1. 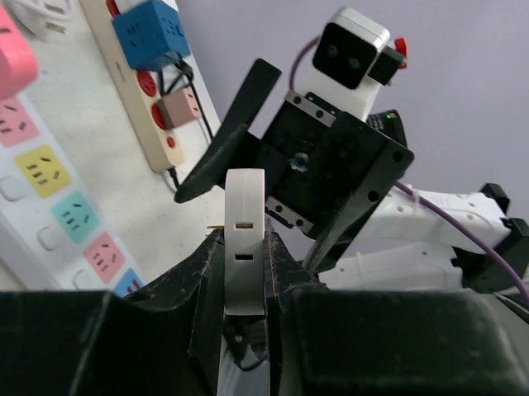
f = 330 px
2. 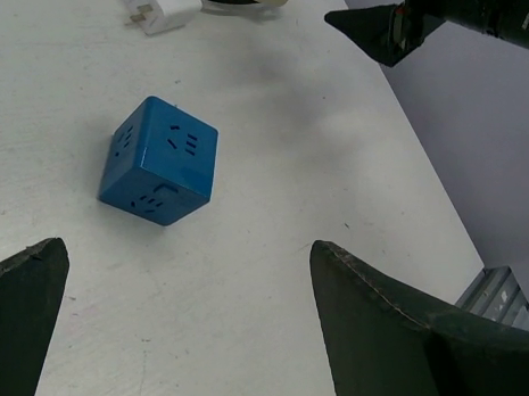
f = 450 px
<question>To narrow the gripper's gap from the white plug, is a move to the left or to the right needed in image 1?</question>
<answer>left</answer>
